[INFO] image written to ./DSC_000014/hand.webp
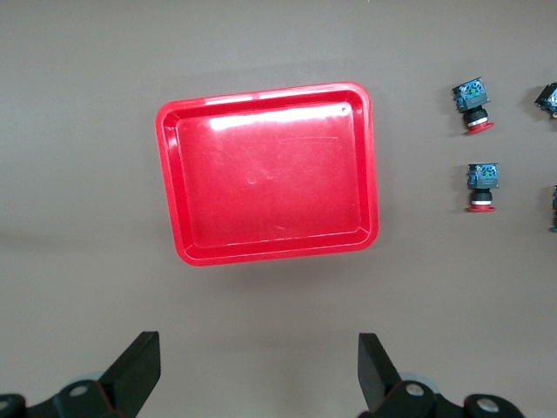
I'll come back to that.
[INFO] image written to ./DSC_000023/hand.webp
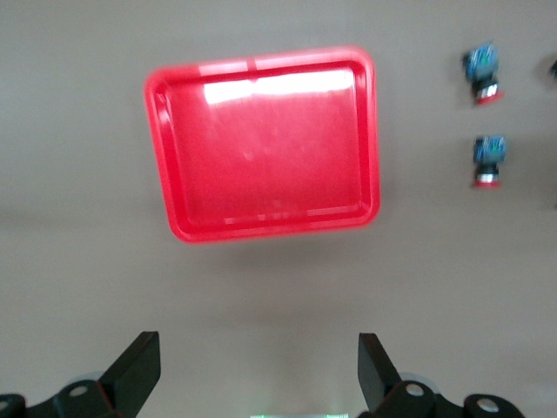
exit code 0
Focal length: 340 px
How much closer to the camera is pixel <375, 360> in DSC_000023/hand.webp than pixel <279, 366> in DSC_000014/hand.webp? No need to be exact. 19 inches
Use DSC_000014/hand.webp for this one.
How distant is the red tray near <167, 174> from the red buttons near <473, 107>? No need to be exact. 19 inches
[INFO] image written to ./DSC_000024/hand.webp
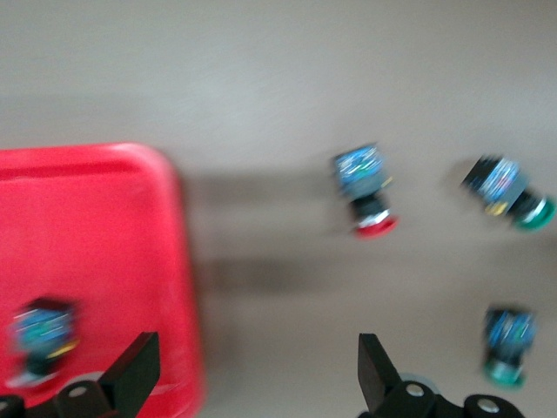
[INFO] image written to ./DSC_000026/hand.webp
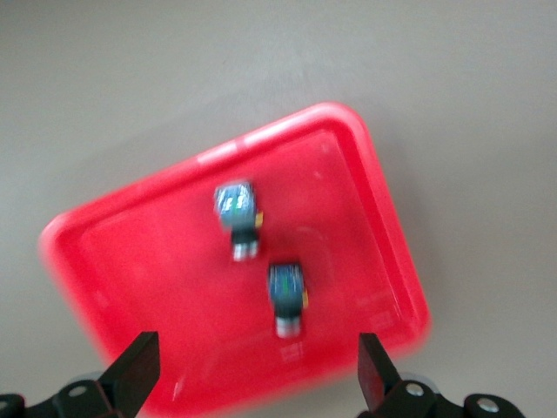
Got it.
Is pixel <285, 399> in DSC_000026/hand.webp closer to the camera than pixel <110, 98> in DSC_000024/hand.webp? No
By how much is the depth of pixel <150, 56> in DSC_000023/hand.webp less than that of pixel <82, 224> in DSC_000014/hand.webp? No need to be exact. 3 inches
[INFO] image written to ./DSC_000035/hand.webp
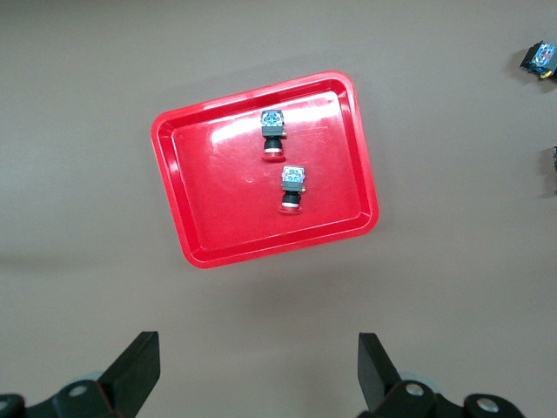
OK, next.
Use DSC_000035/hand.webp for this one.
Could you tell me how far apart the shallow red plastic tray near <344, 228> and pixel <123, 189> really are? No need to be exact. 15 inches
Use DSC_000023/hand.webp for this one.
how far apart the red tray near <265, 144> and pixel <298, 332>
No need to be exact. 13 inches
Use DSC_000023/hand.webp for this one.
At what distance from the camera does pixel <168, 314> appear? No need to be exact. 24 inches
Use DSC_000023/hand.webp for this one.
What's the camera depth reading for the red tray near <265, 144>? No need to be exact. 21 inches
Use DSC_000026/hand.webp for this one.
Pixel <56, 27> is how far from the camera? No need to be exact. 12 inches
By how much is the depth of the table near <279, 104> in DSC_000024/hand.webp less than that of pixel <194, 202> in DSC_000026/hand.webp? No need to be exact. 2 inches
